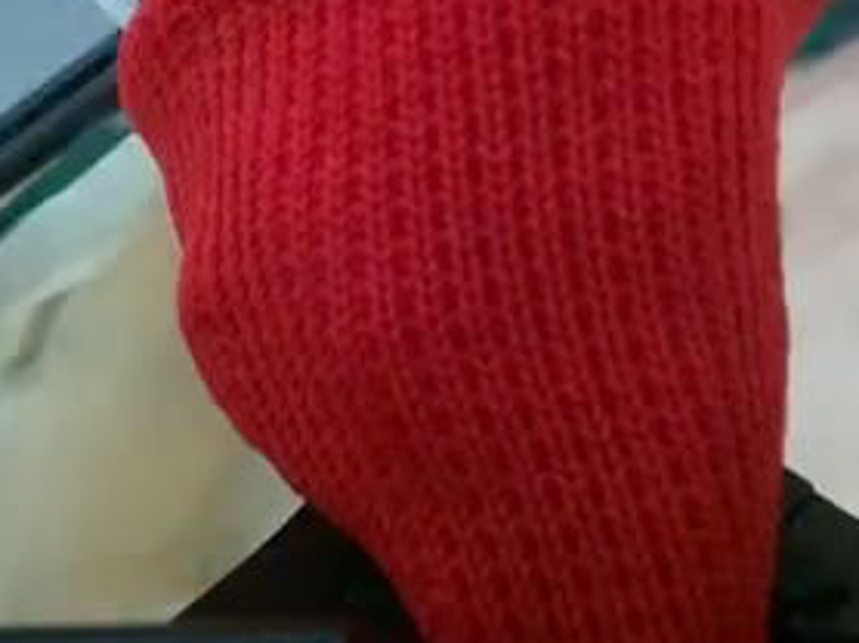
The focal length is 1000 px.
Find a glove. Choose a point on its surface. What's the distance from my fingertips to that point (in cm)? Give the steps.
Where the fingertips would meet: at (514, 405), depth ≈ 11.0 cm
Glove: at (458, 47), depth ≈ 6.2 cm
Ahead = object depth - fingertip depth = 6.2 - 11.0 = -4.8 cm
Right of the fingertips ≈ -0.8 cm
Down from the fingertips ≈ -3.0 cm
Total distance = sqrt(ahead^2 + right^2 + down^2) = sqrt((-4.8)^2 + (-0.8)^2 + (-3.0)^2) = 5.7 cm
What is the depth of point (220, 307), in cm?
6.9
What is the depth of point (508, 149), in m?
0.062
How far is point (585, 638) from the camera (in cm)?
6.2
